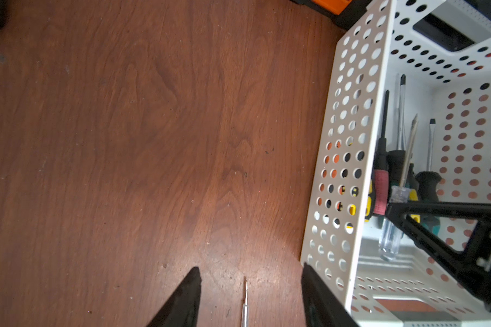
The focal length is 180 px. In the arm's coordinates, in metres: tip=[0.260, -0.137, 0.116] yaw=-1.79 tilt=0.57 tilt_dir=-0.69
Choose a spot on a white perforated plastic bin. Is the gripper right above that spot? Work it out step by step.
White perforated plastic bin: at (461, 85)
Spot straight below the gripper: (222, 222)
Offset right in the image: about 0.324 m
Offset up in the image: about 0.164 m
Image right, in the arm's axes = (cos(yaw), sin(yaw)) = (cos(-1.79), sin(-1.79)) = (-0.217, -0.976)
Image up, in the arm's axes = (-sin(yaw), cos(yaw)) = (0.976, -0.217)
Move = offset right * image right + offset up * image up = 0.324 * (-0.217, -0.976) + 0.164 * (0.976, -0.217) = (0.090, -0.352) m
Goal = tip + move = (0.260, -0.137) + (0.090, -0.352) = (0.350, -0.489) m
Length of the move = sqrt(0.090^2 + (-0.352)^2) = 0.363 m
Lined up (within 0.02 m)? 0.363 >= 0.02, so no
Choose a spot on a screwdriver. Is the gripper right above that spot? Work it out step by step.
Screwdriver: at (428, 177)
Spot straight below the gripper: (222, 222)
Offset right in the image: about 0.280 m
Offset up in the image: about 0.044 m
Image right, in the arm's axes = (cos(yaw), sin(yaw)) = (cos(-1.79), sin(-1.79)) = (-0.217, -0.976)
Image up, in the arm's axes = (-sin(yaw), cos(yaw)) = (0.976, -0.217)
Move = offset right * image right + offset up * image up = 0.280 * (-0.217, -0.976) + 0.044 * (0.976, -0.217) = (-0.018, -0.283) m
Goal = tip + move = (0.260, -0.137) + (-0.018, -0.283) = (0.242, -0.420) m
Length of the move = sqrt((-0.018)^2 + (-0.283)^2) = 0.284 m
Lined up (within 0.02 m)? 0.284 >= 0.02, so no
